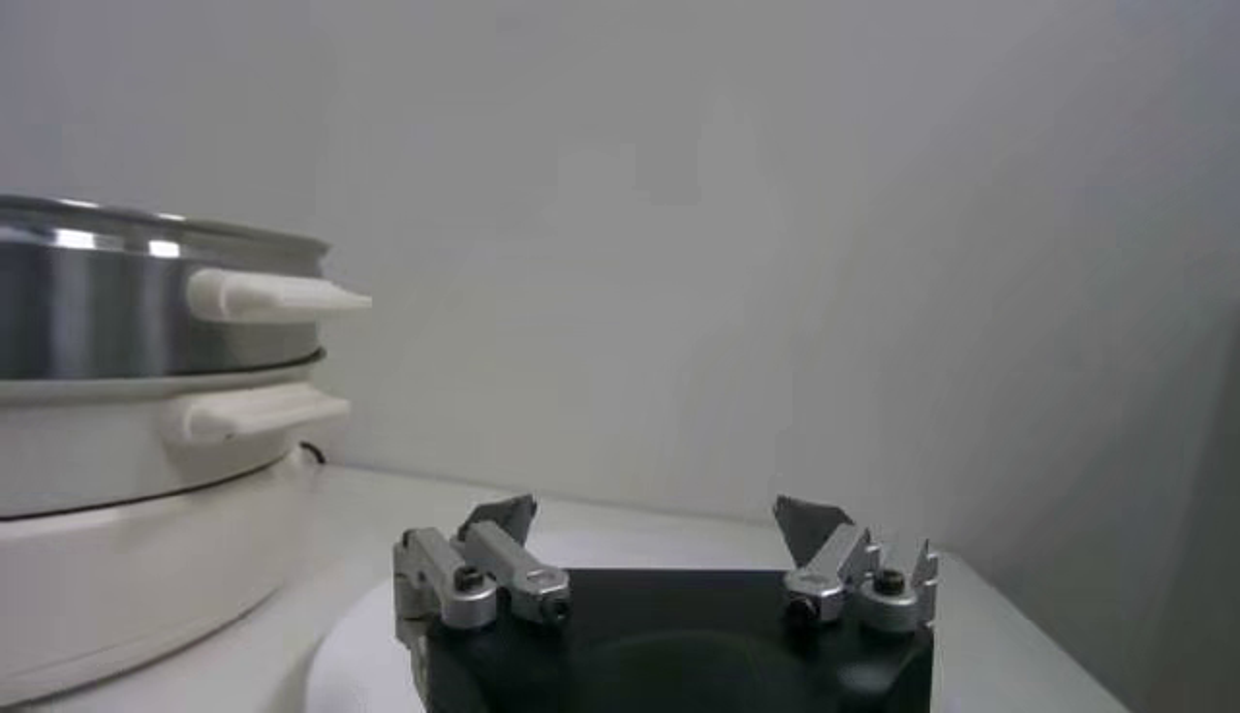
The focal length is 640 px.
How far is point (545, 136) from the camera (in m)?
0.614
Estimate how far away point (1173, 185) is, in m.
0.557
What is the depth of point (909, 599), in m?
0.146
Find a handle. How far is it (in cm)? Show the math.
Position in the image: (239, 297)
Edges: (189, 292), (362, 309)
Apparent span = sqrt((362 - 189)**2 + (309 - 292)**2) = 174 px
Real span ~ 8.5 cm
Depth = focal length * real span / apparent span = 640 * 8.5 / 174 = 31.3 cm
